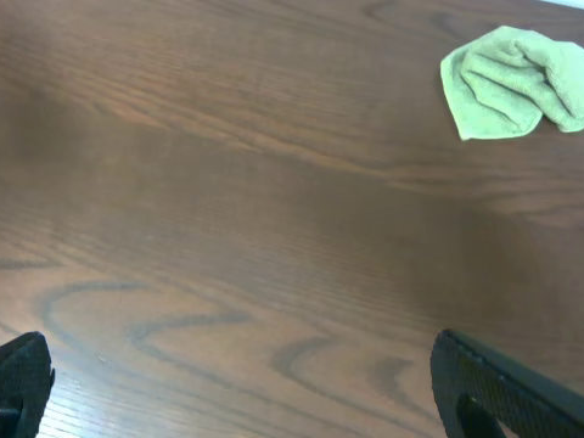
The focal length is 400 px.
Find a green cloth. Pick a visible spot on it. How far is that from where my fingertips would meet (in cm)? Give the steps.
Where the fingertips would meet: pixel (234, 362), depth ≈ 9.5 cm
Green cloth: pixel (518, 77), depth ≈ 42.4 cm
Forward = object depth − fingertip depth = 42.4 − 9.5 = 32.9 cm
Right of the fingertips ≈ 30.8 cm
Down from the fingertips ≈ -18.7 cm
Distance = √(forward² + right² + down²) = √(32.9² + 30.8² + (-18.7)²) = 48.8 cm
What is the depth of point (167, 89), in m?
0.475
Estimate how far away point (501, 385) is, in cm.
7.0
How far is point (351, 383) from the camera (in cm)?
36.1
